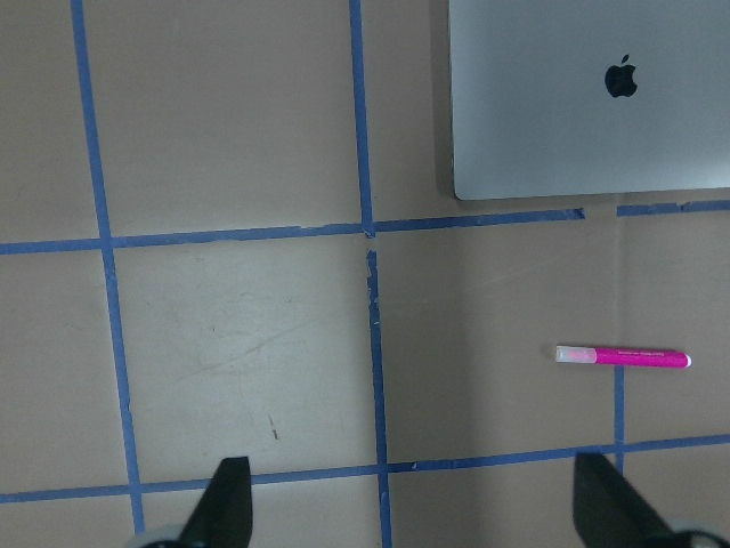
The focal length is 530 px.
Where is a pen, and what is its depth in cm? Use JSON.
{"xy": [624, 357], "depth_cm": 51.7}
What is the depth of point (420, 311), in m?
0.509
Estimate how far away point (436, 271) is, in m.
0.505
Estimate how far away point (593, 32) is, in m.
0.474
